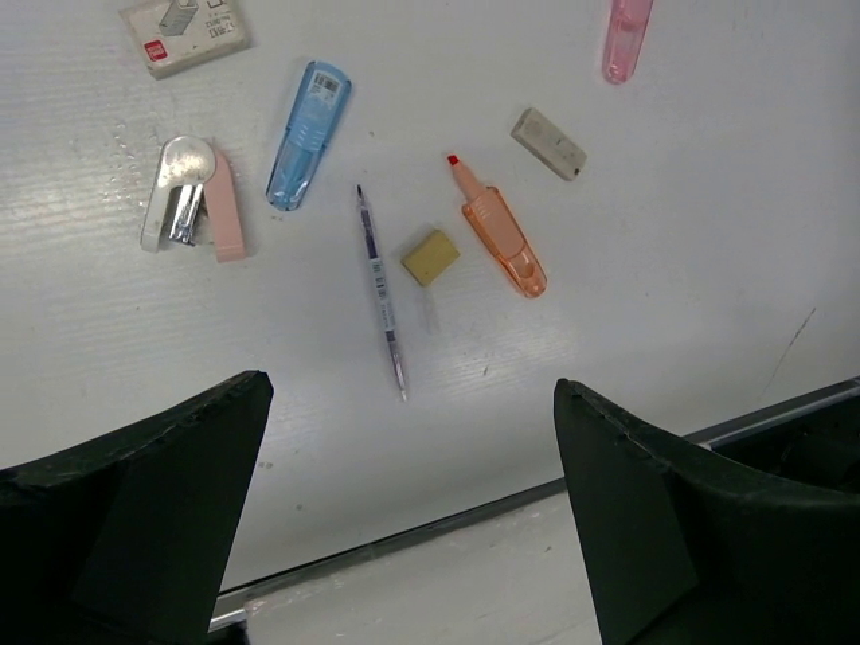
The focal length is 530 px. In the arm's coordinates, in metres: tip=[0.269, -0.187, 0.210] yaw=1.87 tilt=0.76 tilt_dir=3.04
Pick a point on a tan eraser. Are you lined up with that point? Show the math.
Tan eraser: at (427, 261)
Spot straight below the gripper: (314, 295)
Error right in the picture ≈ 0.071 m
Error up in the picture ≈ 0.021 m
Picture right, in the arm's axes = (cos(yaw), sin(yaw)) = (cos(1.87), sin(1.87)) = (-0.295, 0.956)
Picture up, in the arm's axes = (-sin(yaw), cos(yaw)) = (-0.956, -0.295)
Move = error right * picture right + error up * picture up = 0.071 * (-0.295, 0.956) + 0.021 * (-0.956, -0.295) = (-0.041, 0.062) m
Goal = tip + move = (0.269, -0.187) + (-0.041, 0.062) = (0.228, -0.125) m
Distance to move = sqrt((-0.041)^2 + 0.062^2) = 0.074 m
Lined up (within 0.02 m)? 0.074 >= 0.02, so no
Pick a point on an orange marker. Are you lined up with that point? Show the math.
Orange marker: at (488, 214)
Spot straight below the gripper: (314, 295)
Error right in the picture ≈ 0.112 m
Error up in the picture ≈ 0.051 m
Picture right, in the arm's axes = (cos(yaw), sin(yaw)) = (cos(1.87), sin(1.87)) = (-0.295, 0.956)
Picture up, in the arm's axes = (-sin(yaw), cos(yaw)) = (-0.956, -0.295)
Move = error right * picture right + error up * picture up = 0.112 * (-0.295, 0.956) + 0.051 * (-0.956, -0.295) = (-0.082, 0.092) m
Goal = tip + move = (0.269, -0.187) + (-0.082, 0.092) = (0.187, -0.095) m
Distance to move = sqrt((-0.082)^2 + 0.092^2) = 0.123 m
Lined up (within 0.02 m)? 0.123 >= 0.02, so no
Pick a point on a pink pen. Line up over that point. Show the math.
Pink pen: at (628, 20)
Spot straight below the gripper: (314, 295)
Error right in the picture ≈ 0.209 m
Error up in the picture ≈ 0.178 m
Picture right, in the arm's axes = (cos(yaw), sin(yaw)) = (cos(1.87), sin(1.87)) = (-0.295, 0.956)
Picture up, in the arm's axes = (-sin(yaw), cos(yaw)) = (-0.956, -0.295)
Move = error right * picture right + error up * picture up = 0.209 * (-0.295, 0.956) + 0.178 * (-0.956, -0.295) = (-0.232, 0.147) m
Goal = tip + move = (0.269, -0.187) + (-0.232, 0.147) = (0.037, -0.040) m
Distance to move = sqrt((-0.232)^2 + 0.147^2) = 0.275 m
Lined up before moving (within 0.02 m)? 0.275 >= 0.02, so no
